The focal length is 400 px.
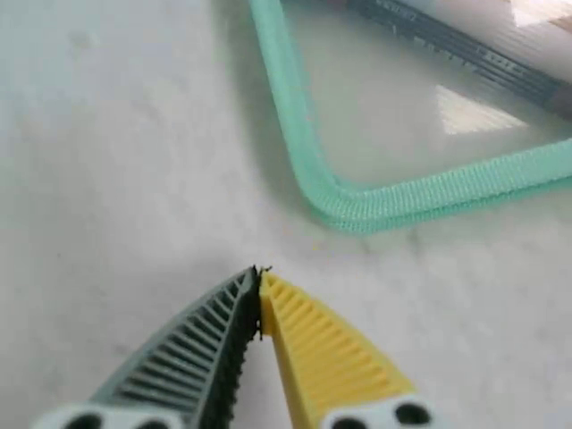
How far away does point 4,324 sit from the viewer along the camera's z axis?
170 mm

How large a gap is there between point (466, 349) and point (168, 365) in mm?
117

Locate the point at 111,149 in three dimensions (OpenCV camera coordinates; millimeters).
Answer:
(-76, -29, 175)

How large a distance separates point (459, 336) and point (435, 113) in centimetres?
8.8

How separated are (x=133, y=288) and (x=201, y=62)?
0.327 ft

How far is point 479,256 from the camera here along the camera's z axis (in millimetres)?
158

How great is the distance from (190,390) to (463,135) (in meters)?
0.137

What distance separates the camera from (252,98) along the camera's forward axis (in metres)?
0.169

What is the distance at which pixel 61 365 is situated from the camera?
16.7 centimetres

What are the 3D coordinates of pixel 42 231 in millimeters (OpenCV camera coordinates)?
(-105, 7, 173)

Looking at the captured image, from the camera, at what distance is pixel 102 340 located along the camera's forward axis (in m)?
0.165

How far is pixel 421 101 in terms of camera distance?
16.5 centimetres

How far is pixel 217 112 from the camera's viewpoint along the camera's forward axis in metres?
0.172

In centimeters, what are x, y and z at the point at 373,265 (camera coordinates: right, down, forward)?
(3.5, 2.0, 16.3)

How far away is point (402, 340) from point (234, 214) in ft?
0.275

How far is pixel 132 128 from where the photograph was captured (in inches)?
6.89

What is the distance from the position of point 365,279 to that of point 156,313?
0.085 metres

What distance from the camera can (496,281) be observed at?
0.515 ft
